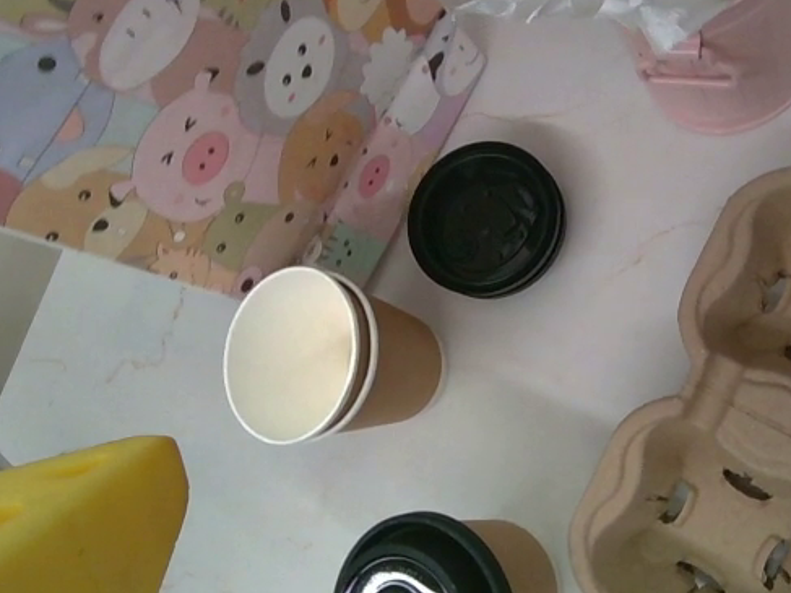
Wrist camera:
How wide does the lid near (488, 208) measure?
~9.2 cm

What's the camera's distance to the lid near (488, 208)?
~37.9 cm

